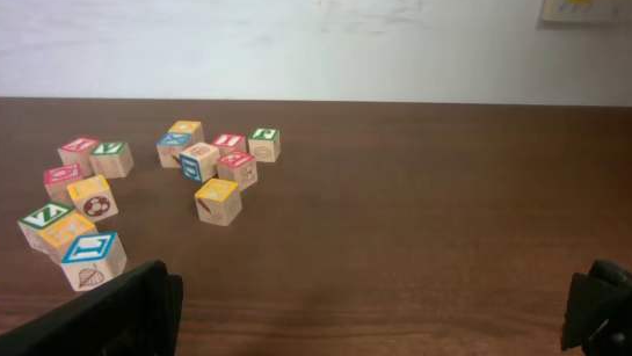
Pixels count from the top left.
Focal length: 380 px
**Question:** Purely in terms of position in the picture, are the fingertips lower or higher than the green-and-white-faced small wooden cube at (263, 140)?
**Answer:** In the picture, the fingertips appear lower than the green-and-white-faced small wooden cube at (263, 140).

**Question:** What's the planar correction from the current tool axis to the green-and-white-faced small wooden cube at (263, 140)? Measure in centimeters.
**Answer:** To line the gripper up with the green-and-white-faced small wooden cube at (263, 140) in its own frame, it should move 11 cm to the left and 11 cm down.

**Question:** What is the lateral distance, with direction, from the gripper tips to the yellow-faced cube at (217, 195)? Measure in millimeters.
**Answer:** Roughly 130 mm to the left for the yellow-faced cube at (217, 195).

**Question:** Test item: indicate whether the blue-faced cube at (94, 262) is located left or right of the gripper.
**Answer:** From what I can see, left.

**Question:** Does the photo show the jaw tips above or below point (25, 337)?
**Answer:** In the photo, the jaw tips are above point (25, 337).

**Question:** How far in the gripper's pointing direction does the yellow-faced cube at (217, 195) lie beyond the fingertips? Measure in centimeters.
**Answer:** 23 cm from the fingertips.

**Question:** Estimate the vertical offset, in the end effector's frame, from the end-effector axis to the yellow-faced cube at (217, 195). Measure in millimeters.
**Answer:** The up/down move of the end effector in its own frame that lines it up with the yellow-faced cube at (217, 195) is 116 mm down.

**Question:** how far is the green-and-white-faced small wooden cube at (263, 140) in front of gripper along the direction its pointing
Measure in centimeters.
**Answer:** Approx. 34 cm.

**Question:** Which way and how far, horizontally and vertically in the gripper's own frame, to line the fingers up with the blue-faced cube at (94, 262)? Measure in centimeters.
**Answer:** The in-plane displacement from the gripper axis to the blue-faced cube at (94, 262) amounts to 20 cm to the left and 12 cm down.

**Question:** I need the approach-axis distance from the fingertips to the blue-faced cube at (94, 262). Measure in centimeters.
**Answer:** 14 cm in the pointing direction.

